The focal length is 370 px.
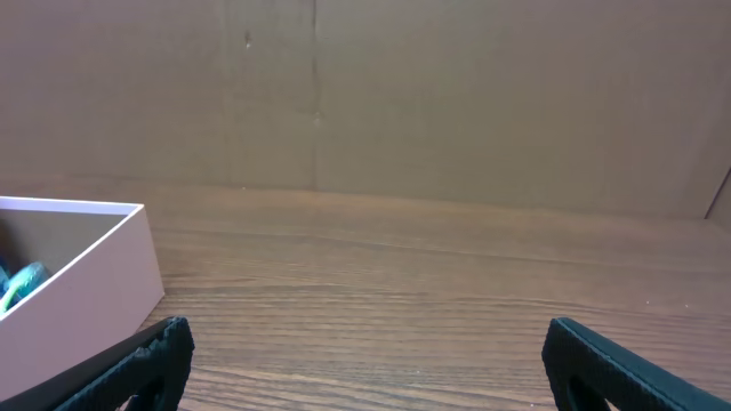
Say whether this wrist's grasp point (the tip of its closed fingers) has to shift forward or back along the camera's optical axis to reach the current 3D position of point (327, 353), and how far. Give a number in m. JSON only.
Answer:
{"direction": "forward", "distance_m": 0.231}

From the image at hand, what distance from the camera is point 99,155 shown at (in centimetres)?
64.1

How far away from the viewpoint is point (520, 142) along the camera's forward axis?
1.937ft

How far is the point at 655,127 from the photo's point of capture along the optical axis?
1.862ft

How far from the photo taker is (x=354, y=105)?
58.1cm

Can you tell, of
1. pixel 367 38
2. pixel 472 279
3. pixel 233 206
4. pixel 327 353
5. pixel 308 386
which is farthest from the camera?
pixel 233 206

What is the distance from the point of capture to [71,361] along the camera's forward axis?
25.7cm

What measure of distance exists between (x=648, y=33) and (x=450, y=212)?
0.37 meters

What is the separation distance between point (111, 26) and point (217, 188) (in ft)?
0.93

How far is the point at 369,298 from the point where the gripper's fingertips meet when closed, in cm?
30.7

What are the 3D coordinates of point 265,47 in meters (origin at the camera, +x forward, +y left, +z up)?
(0.552, 0.144, 0.234)

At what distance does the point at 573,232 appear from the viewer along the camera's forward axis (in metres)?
0.56

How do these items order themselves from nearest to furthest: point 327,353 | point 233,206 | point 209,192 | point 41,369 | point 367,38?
point 41,369
point 327,353
point 367,38
point 233,206
point 209,192

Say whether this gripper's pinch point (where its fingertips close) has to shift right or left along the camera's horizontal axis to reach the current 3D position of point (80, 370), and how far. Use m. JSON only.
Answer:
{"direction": "left", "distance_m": 0.050}

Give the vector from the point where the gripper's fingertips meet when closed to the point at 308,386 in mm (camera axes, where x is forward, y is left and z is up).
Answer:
(199, 42, -111)

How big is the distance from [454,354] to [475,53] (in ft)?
1.38

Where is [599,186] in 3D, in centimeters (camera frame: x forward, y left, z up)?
(61.4, -39.5, 2.9)

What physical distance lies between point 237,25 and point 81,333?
0.45 metres

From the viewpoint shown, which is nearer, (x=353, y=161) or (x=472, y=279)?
(x=472, y=279)

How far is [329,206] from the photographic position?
59.3 cm

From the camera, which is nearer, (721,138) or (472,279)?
(472,279)

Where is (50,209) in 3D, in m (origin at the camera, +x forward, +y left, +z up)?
(0.345, 0.292, -0.005)

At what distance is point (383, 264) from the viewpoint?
1.488 feet

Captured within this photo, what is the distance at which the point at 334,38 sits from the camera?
1.777 ft

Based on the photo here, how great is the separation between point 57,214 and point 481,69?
54.7 centimetres

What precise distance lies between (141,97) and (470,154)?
21.26 inches
